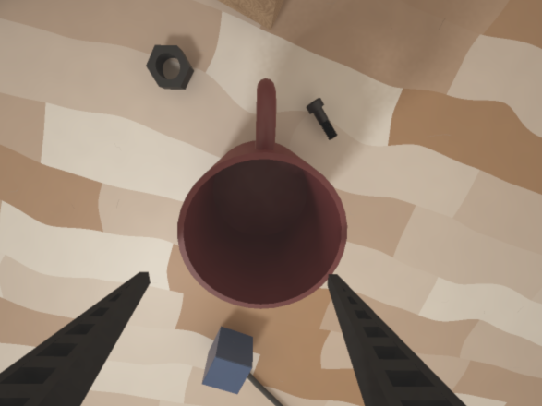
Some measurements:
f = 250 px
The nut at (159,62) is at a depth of one hundred seventy-one millimetres.
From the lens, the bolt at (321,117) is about one hundred eighty-seven millimetres away.
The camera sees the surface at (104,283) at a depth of two hundred thirty millimetres.
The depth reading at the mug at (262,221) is two hundred sixteen millimetres.
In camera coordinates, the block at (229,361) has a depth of two hundred twenty millimetres.
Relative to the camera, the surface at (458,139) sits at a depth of two hundred eight millimetres.
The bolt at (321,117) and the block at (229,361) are two hundred eighteen millimetres apart.
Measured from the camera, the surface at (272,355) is two hundred sixty-six millimetres away.
